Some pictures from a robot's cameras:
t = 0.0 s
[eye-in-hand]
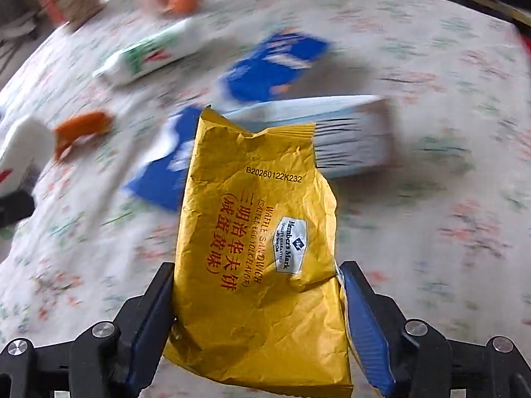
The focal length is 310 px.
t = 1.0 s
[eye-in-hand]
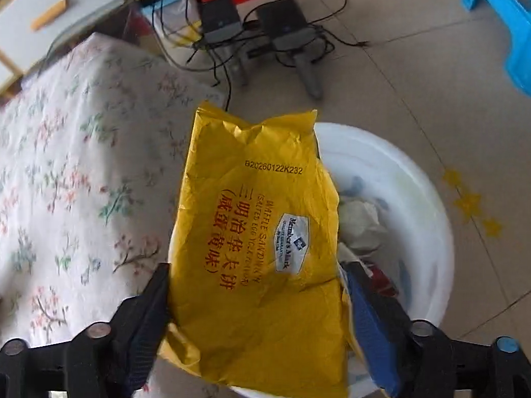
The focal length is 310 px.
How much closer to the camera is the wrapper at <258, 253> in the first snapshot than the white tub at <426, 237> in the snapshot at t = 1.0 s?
7.1 cm
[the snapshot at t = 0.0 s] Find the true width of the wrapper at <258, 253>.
approx. 5.7 cm
